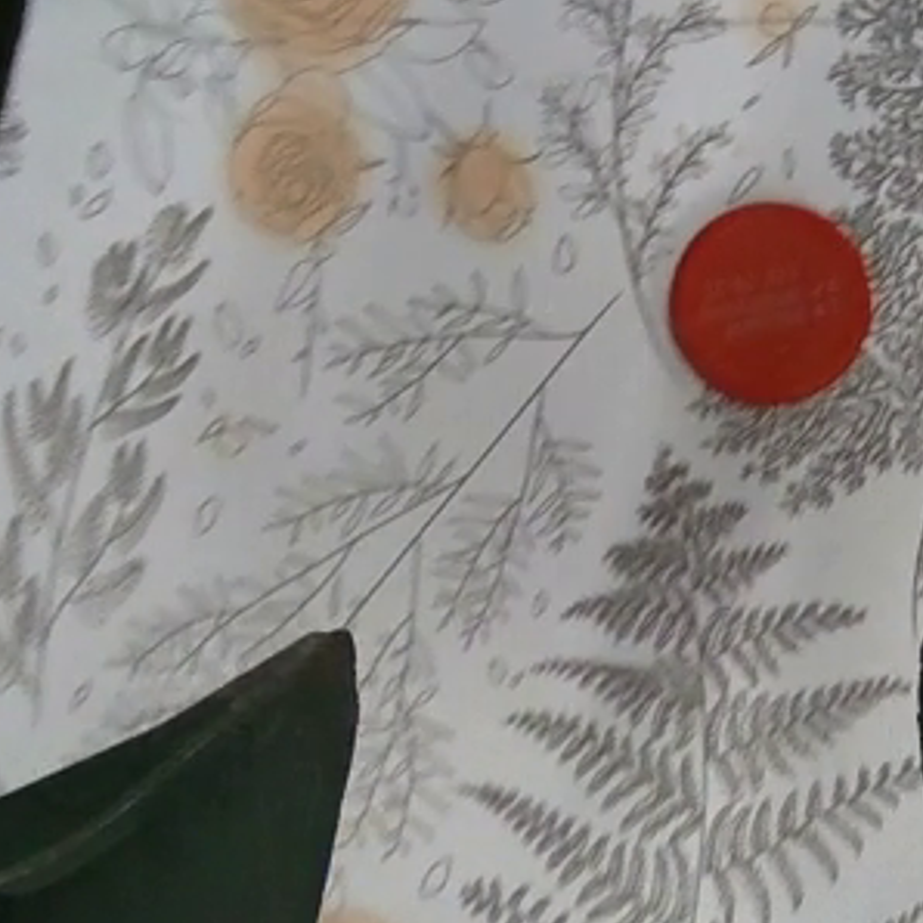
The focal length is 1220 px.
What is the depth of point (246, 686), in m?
0.12
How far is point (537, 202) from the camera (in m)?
0.25
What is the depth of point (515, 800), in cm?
25.6
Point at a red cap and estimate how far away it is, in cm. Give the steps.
Location: (769, 305)
Edges: (769, 202), (769, 407)
Size in the image = 407 − 202 = 205 px
Actual size ≈ 3.9 cm
Depth = focal length × actual size / size in the image = 1220 × 3.9 / 205 = 23.2 cm
